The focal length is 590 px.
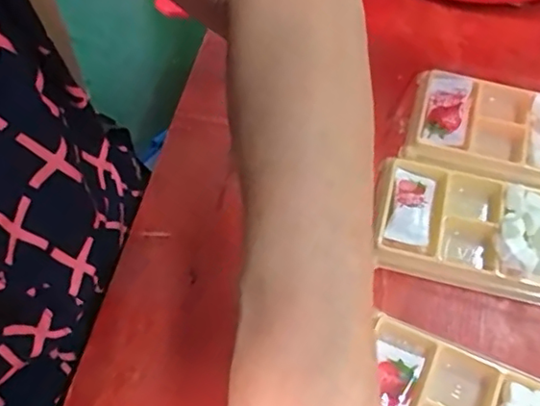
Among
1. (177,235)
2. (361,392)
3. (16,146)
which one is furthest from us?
(177,235)

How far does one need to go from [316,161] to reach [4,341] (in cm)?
16.9

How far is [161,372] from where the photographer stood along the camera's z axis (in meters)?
0.303

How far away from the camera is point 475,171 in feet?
1.193

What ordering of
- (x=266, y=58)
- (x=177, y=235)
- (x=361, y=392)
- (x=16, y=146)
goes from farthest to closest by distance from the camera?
1. (x=177, y=235)
2. (x=16, y=146)
3. (x=266, y=58)
4. (x=361, y=392)

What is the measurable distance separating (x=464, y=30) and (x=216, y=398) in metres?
0.328

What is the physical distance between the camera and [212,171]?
386mm

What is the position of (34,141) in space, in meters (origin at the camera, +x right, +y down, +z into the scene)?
(-0.102, -0.026, 0.263)

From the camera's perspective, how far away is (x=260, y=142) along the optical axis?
22.4cm

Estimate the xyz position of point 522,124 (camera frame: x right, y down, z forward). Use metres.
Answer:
(0.164, -0.050, 0.383)

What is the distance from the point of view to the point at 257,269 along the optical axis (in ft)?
0.673

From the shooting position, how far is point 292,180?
0.212 meters

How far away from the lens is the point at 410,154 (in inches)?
14.85

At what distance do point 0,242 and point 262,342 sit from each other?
0.433ft

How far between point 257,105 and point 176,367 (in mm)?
151

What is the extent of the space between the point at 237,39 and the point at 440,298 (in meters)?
0.186

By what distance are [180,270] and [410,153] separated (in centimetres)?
16.3

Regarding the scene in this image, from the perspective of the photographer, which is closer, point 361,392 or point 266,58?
point 361,392

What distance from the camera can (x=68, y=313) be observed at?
0.954 ft

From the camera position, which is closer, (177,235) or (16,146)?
(16,146)

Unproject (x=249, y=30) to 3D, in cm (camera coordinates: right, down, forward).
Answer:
(-0.8, -6.6, 23.6)

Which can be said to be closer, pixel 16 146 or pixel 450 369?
pixel 16 146

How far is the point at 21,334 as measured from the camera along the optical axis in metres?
0.273
